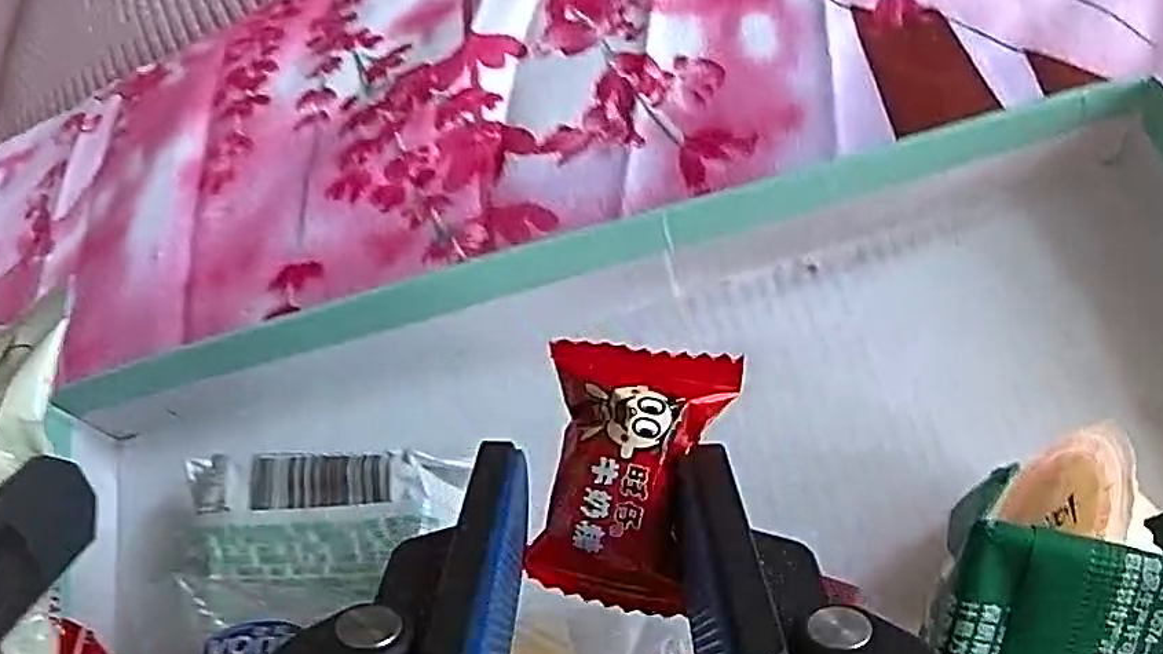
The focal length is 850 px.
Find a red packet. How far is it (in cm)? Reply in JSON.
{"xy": [642, 413], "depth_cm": 11.9}
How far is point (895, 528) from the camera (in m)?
0.15
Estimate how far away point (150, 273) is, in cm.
23.3
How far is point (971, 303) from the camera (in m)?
0.17
